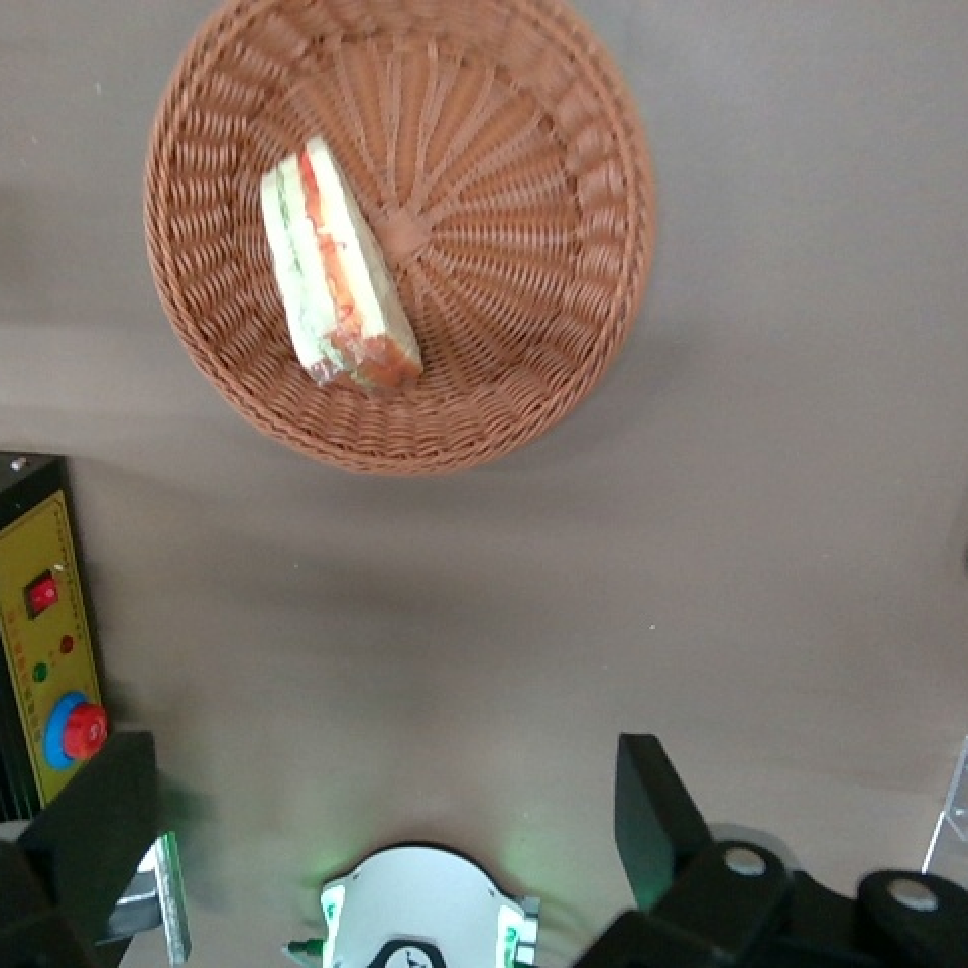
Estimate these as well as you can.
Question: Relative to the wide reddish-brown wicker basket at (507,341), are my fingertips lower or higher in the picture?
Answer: lower

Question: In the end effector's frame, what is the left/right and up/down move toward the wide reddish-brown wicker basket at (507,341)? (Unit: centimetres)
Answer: right by 5.1 and up by 9.3

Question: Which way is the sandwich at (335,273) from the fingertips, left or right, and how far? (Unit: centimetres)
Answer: left by 4.7

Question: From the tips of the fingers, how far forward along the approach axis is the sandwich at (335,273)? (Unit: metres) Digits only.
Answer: 0.275

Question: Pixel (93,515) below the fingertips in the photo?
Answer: no

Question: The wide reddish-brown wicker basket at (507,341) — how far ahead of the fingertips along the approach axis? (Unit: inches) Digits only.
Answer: 14.3

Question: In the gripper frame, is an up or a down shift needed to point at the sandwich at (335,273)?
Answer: up

